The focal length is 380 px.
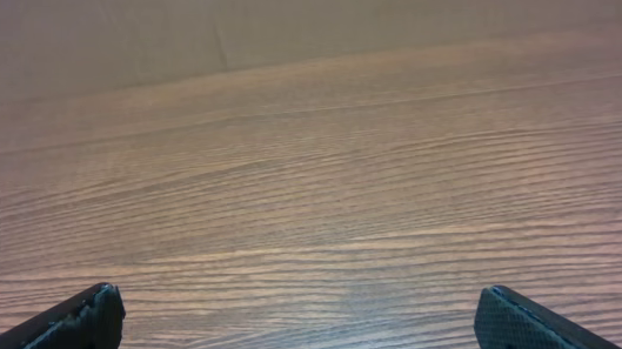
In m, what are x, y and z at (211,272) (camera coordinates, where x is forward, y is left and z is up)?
(0.303, 0.080, -0.078)

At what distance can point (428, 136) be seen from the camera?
1.340 feet

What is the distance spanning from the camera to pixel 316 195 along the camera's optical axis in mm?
358

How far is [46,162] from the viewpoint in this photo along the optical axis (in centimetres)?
45.7

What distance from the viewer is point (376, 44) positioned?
59.4 centimetres

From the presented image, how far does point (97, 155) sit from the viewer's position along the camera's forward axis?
0.458 m

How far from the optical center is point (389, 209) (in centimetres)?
33.4

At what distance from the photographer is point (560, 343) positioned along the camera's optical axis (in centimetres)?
6.8

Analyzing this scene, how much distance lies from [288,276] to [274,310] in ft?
0.096

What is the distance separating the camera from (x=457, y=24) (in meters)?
0.582

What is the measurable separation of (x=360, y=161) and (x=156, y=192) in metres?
0.211

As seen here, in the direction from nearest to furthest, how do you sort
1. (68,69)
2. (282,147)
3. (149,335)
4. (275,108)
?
(149,335) < (282,147) < (275,108) < (68,69)

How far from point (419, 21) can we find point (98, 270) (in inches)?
20.99

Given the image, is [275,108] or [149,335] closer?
[149,335]

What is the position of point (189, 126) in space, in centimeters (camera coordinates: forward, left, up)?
(48.5, 15.6, 6.2)

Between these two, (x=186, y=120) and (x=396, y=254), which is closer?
(x=396, y=254)

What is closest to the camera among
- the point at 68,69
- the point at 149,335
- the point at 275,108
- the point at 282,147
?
the point at 149,335

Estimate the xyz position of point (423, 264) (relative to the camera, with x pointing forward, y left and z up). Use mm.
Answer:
(287, -83, -67)

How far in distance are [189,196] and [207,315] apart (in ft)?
0.452

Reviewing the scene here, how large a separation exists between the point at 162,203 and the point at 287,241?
5.52 inches

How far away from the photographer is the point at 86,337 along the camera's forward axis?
79 mm

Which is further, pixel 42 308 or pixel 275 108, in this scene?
pixel 275 108

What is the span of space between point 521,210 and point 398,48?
1.194ft
